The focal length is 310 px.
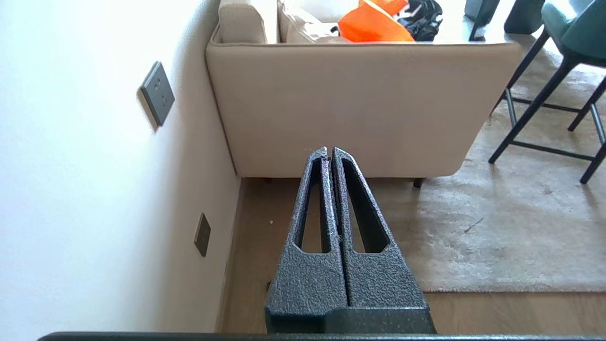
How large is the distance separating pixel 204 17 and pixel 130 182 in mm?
530

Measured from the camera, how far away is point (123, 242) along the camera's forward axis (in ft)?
1.436

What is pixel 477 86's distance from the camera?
86.2 cm

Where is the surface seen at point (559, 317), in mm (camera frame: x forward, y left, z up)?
(989, -827, -453)

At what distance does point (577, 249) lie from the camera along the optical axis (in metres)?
1.132

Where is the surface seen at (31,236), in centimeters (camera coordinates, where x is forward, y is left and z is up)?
(28.8, 25.3, -5.6)

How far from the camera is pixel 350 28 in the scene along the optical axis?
941mm

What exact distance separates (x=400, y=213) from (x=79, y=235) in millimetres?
1096

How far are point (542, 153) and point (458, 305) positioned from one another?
91.0cm

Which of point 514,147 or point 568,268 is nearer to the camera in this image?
point 568,268

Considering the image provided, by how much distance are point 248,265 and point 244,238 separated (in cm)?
11.1

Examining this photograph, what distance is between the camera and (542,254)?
44.09 inches

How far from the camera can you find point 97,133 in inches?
14.94

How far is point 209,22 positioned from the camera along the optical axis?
0.821 metres

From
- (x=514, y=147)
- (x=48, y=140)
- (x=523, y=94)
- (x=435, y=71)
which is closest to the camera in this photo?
(x=48, y=140)

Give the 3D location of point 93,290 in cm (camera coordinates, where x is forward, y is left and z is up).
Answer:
(37.5, 25.4, -13.8)

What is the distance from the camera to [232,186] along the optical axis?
1117 mm

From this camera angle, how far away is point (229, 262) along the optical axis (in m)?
1.038

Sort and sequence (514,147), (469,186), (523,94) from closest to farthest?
(469,186)
(514,147)
(523,94)

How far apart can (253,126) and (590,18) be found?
1.079 m

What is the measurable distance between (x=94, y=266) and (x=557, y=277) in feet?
4.443

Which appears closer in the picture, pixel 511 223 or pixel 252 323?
pixel 252 323

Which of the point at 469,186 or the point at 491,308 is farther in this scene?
the point at 469,186
